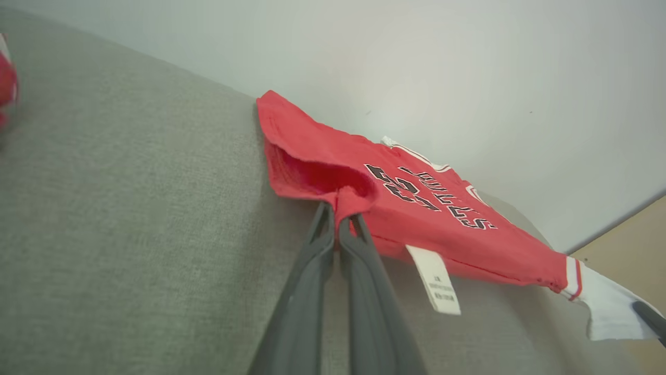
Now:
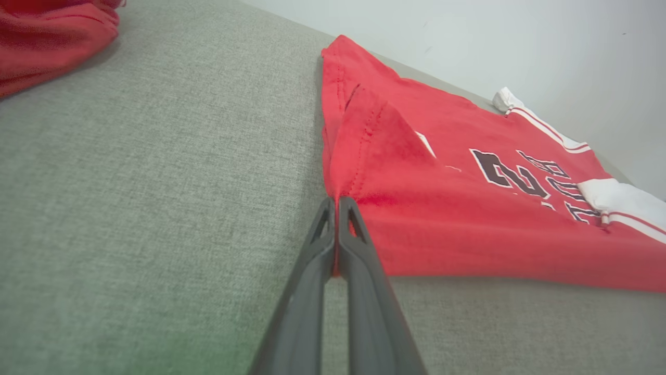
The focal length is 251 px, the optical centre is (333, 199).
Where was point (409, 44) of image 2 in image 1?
[349, 108]
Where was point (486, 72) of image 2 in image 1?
[418, 136]
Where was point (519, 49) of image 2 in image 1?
[445, 119]
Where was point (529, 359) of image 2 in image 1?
out of view
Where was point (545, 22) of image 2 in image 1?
[466, 99]
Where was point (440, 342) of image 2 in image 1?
out of view
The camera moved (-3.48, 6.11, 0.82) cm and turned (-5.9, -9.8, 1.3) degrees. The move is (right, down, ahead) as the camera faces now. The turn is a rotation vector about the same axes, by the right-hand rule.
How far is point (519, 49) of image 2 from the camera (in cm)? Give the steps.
Same point in image 1: (445, 119)
Lens distortion: too large to triangulate
Estimated depth ≈ 50.5 cm
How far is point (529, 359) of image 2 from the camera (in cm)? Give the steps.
Same point in image 1: out of view, so can't triangulate
Estimated depth ≈ 13.4 cm
